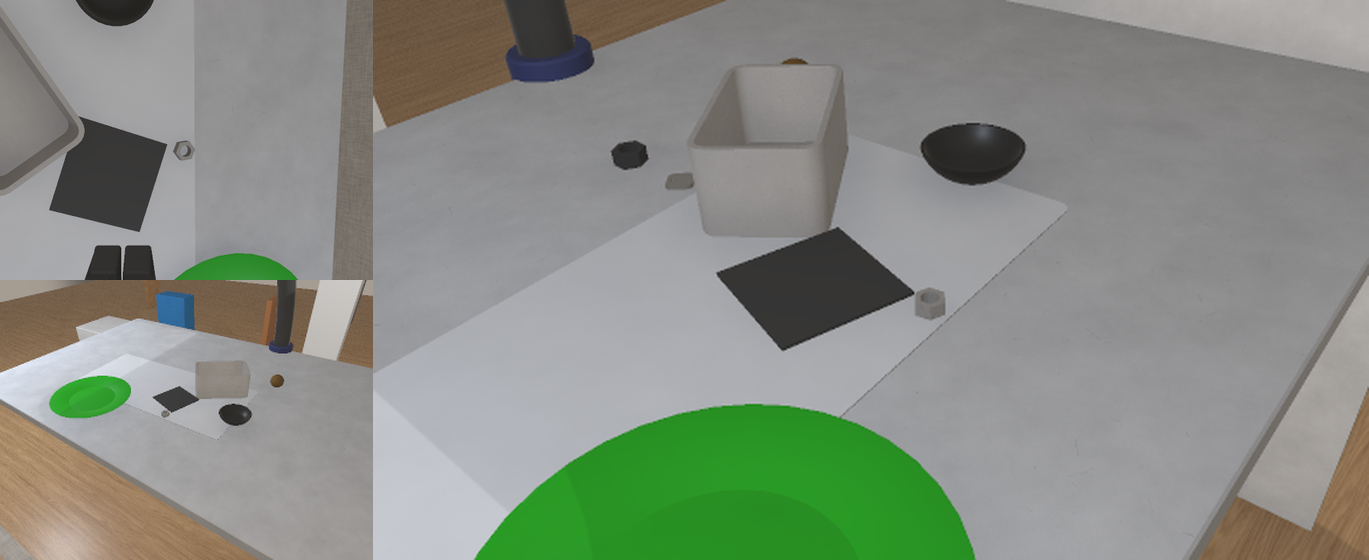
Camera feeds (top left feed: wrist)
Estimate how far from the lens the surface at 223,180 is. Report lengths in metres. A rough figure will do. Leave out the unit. 0.55
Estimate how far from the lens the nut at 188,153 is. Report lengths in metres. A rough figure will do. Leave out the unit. 0.52
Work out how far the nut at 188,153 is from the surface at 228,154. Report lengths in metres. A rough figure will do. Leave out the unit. 0.05
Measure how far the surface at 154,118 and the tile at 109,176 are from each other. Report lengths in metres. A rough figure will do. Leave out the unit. 0.08
